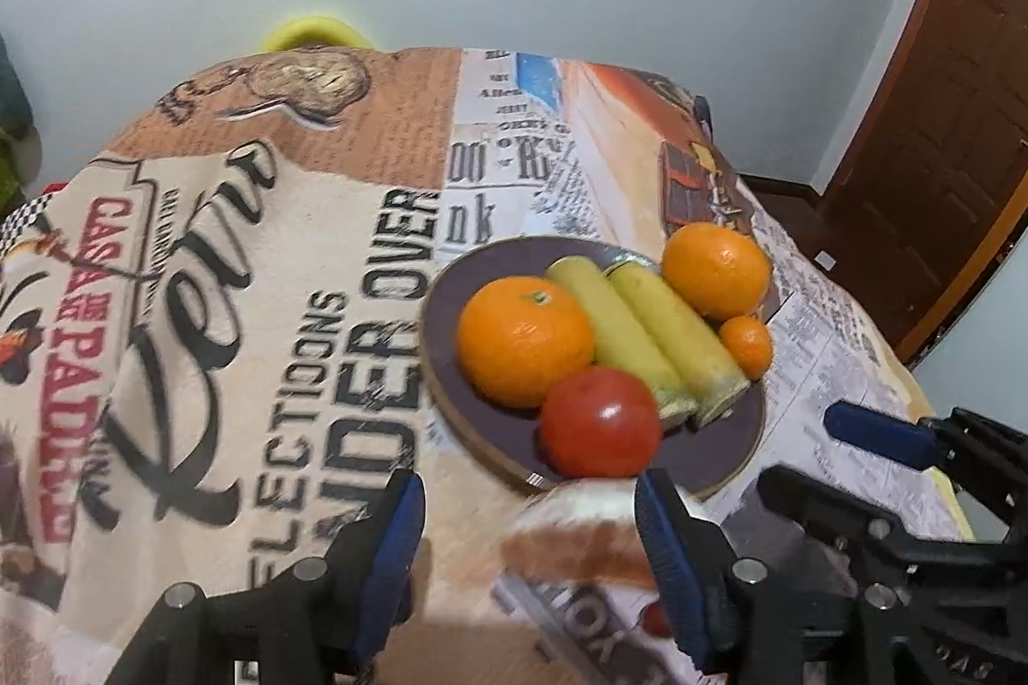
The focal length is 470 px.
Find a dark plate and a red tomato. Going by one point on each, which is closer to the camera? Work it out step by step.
Dark plate: at (706, 458), depth: about 21.5 cm
Red tomato: at (600, 427), depth: about 17.0 cm
Comparison: 17.0 < 21.5
Closer: red tomato
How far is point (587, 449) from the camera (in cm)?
17.2
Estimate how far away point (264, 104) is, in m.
0.309
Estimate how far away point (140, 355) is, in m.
0.169
